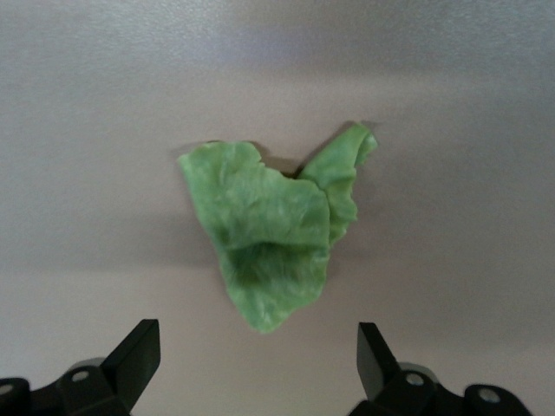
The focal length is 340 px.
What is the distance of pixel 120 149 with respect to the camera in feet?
0.57

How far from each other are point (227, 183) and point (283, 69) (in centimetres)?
6.2

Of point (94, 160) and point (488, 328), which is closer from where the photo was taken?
point (94, 160)

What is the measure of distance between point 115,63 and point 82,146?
0.05 meters

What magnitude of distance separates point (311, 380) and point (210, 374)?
8.0 cm

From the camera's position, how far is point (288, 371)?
0.848ft

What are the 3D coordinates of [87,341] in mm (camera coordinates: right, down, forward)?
(-145, 98, 250)

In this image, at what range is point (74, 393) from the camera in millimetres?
98

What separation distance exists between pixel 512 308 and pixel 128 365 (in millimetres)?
230

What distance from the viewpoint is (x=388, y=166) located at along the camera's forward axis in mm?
175

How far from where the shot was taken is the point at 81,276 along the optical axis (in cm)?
21.8

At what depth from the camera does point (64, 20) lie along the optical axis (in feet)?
0.48

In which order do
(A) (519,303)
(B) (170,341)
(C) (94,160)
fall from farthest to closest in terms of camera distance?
(B) (170,341) > (A) (519,303) > (C) (94,160)

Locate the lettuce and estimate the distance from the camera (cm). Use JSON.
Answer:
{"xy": [270, 225], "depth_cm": 18.2}

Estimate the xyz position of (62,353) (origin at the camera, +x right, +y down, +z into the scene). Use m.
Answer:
(-0.168, 0.109, 0.257)

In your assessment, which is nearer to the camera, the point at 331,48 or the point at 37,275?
the point at 331,48

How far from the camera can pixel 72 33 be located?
0.15 m

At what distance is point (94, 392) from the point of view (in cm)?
9.8
